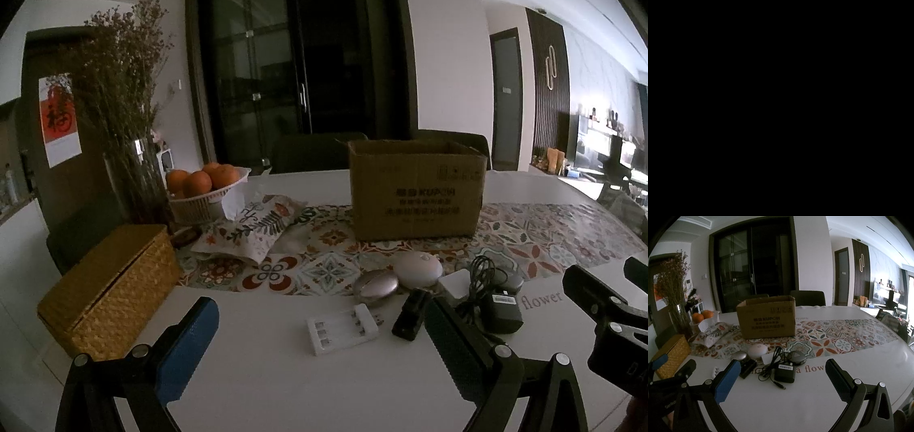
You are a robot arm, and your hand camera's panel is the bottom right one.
Input: Give your best guess for how wide the open cardboard box near x=767, y=319 is. Give it in inches. A rough figure will do.
Output: 9 in
Input: Give the depth of the black power adapter near x=785, y=373 relative to the camera. Give it in inches. A rough figure will do.
Output: The camera is 9 in from the black power adapter near x=785, y=373.
